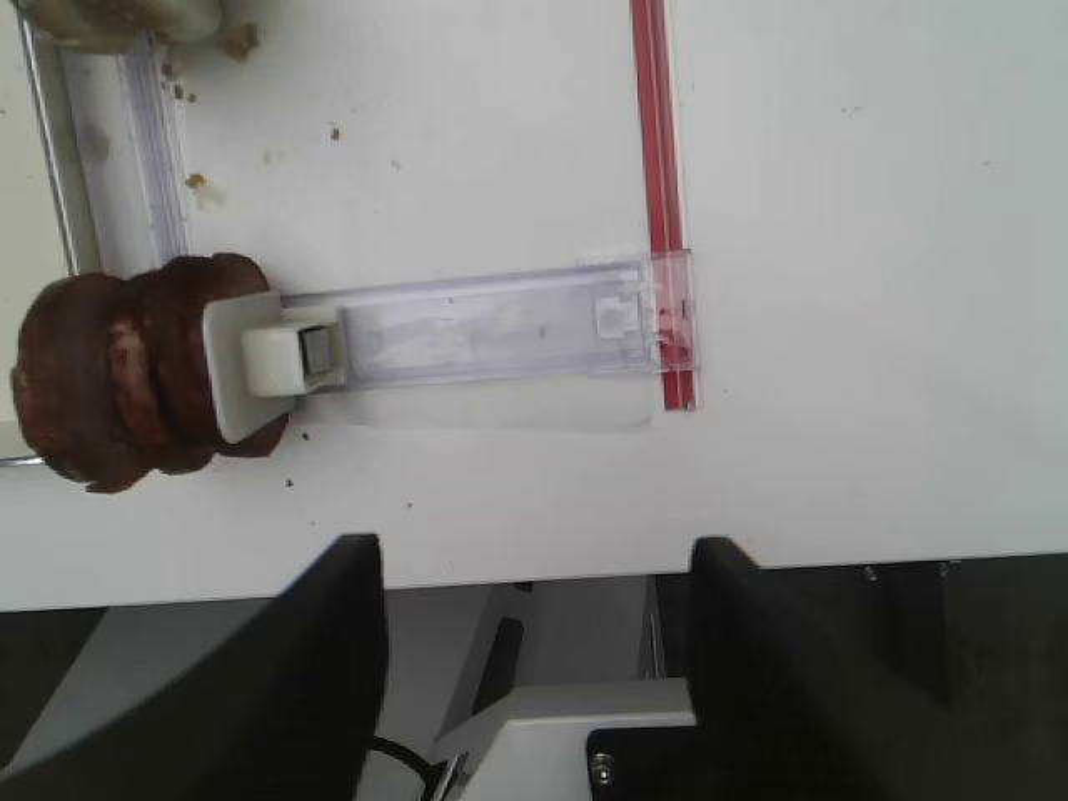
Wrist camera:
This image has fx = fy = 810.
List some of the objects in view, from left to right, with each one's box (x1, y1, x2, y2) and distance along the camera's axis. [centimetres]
white tray: [0, 3, 97, 466]; 27.7 cm
white plastic clip: [202, 292, 347, 442]; 23.3 cm
clear plastic box: [284, 252, 698, 389]; 26.5 cm
red strip: [631, 0, 696, 411]; 25.1 cm

